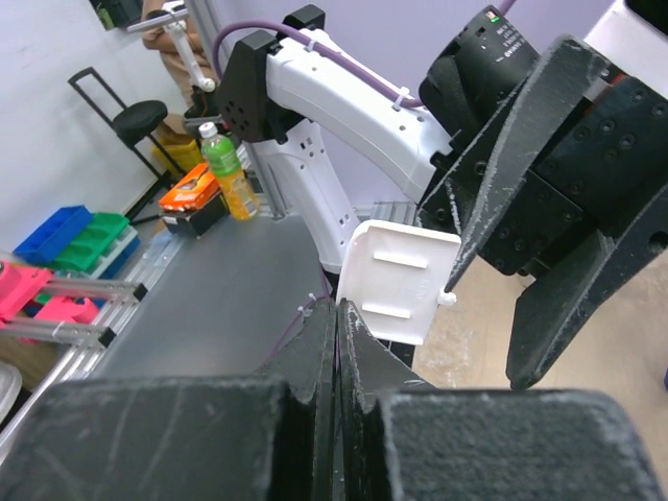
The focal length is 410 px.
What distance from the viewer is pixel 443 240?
5.06 inches

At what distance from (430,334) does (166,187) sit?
2.563 m

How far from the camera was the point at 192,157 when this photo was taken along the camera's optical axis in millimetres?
2572

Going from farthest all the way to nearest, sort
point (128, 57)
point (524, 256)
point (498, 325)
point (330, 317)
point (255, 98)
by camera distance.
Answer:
point (128, 57), point (498, 325), point (255, 98), point (524, 256), point (330, 317)

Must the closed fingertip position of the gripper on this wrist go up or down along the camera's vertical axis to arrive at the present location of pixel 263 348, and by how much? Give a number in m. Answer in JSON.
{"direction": "down", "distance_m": 0.128}

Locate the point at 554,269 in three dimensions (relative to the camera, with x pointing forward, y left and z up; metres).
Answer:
(0.189, -0.098, -0.006)

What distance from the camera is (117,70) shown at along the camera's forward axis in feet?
8.014

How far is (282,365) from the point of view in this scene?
3.30 inches

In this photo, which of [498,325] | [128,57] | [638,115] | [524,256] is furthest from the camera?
[128,57]

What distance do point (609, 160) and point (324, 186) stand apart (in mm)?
331

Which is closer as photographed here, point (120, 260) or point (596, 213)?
point (596, 213)

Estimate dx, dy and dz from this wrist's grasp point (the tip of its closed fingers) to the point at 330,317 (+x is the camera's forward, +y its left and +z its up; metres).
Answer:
(-0.030, 0.002, 0.000)

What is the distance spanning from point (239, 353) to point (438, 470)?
670mm

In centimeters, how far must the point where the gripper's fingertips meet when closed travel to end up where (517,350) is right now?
7.5

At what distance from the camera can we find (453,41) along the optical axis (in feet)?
0.801

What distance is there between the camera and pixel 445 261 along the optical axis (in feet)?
0.434

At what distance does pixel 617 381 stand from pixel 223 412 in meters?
0.608

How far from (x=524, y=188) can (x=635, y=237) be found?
0.166 feet

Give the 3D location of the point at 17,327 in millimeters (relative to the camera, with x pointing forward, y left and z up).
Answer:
(813, 652, -141)

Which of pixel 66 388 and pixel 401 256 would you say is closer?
pixel 66 388

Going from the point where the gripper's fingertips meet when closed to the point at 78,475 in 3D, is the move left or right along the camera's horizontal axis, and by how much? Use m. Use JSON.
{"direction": "left", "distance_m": 0.018}

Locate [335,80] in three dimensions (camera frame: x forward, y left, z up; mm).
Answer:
(334, 5, 144)

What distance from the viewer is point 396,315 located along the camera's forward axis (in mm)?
139

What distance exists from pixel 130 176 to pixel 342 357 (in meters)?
2.890

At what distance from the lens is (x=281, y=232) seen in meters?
0.865

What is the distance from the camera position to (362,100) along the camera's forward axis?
1.076 feet

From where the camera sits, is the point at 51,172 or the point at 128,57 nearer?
the point at 51,172
